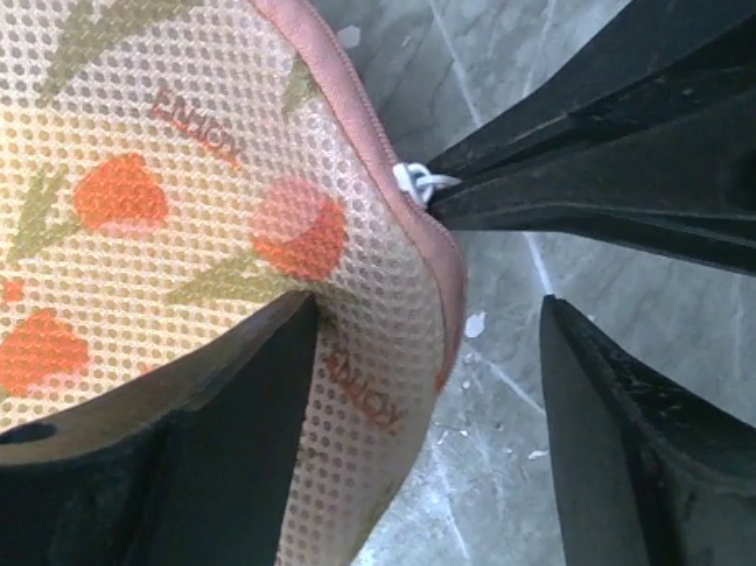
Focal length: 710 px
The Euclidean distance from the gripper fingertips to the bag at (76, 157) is 3.1 inches.
